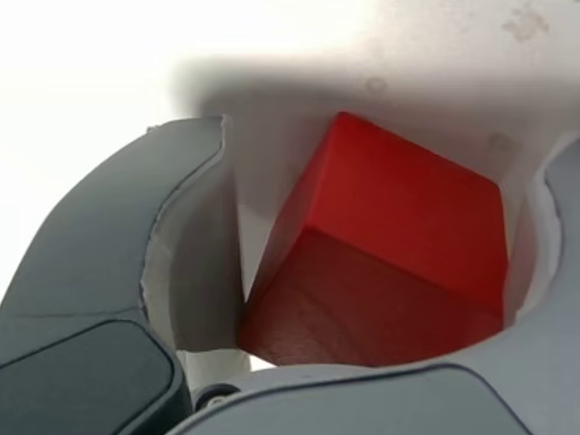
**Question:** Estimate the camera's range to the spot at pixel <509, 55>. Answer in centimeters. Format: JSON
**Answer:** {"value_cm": 12}

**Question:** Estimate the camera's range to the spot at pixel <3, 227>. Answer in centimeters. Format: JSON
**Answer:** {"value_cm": 18}

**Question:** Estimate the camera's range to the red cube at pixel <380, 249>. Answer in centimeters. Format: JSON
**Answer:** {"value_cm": 11}

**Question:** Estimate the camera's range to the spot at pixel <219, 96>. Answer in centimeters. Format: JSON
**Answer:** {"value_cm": 14}

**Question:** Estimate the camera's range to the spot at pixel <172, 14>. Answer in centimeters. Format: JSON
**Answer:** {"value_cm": 13}

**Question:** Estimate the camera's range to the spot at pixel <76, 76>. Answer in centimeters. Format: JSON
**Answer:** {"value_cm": 14}

